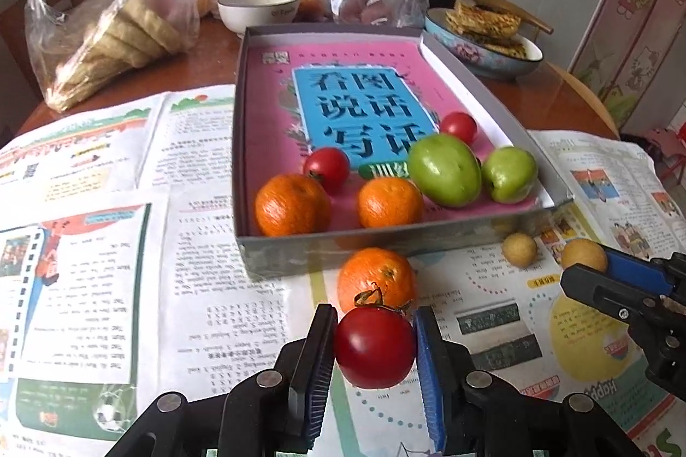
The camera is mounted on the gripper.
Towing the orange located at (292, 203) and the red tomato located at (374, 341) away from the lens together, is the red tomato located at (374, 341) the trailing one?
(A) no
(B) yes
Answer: B
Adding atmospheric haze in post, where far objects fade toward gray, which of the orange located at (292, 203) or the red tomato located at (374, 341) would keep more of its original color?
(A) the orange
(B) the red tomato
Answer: B
